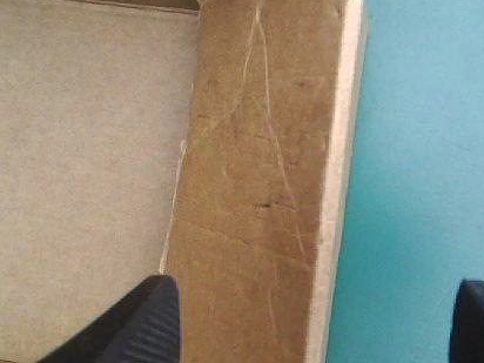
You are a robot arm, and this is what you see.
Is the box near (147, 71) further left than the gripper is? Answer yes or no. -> yes
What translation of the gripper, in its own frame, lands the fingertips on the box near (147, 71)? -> left by 0.074 metres; up by 0.021 metres; forward by 0.154 metres
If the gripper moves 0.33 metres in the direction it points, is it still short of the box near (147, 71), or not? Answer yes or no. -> no
